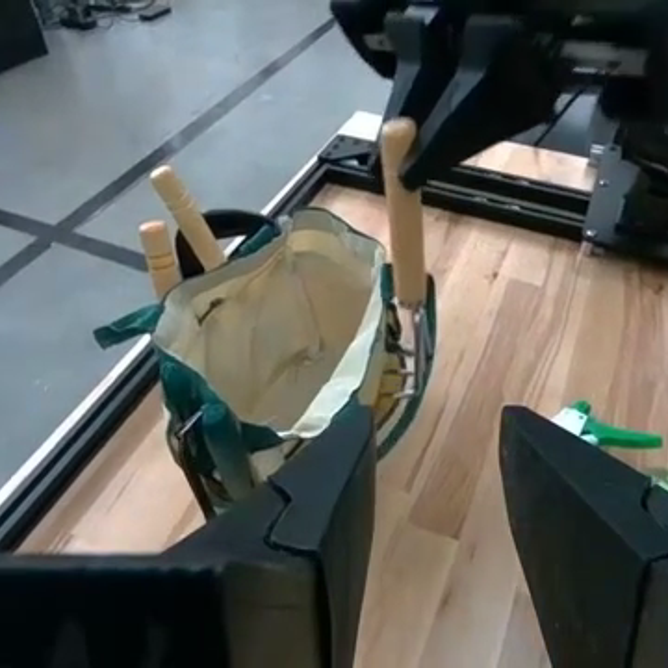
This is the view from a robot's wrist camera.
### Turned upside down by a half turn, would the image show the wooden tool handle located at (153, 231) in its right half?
Yes

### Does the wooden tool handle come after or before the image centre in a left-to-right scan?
Before

